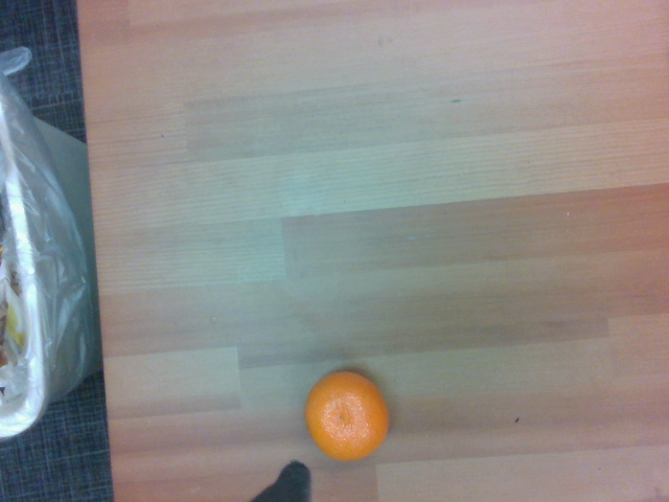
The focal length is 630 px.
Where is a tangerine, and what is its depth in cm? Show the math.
Location: (345, 410)
Edges: (326, 375), (366, 455)
Size in the image = √((366 − 326)² + (455 − 375)²) = 89 px
Real size ≈ 5.3 cm
Distance = focal length × real size ÷ size in the image = 630 × 5.3 ÷ 89 = 37.5 cm
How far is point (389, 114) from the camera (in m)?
0.424
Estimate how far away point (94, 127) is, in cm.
43.0
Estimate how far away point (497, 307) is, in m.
0.417
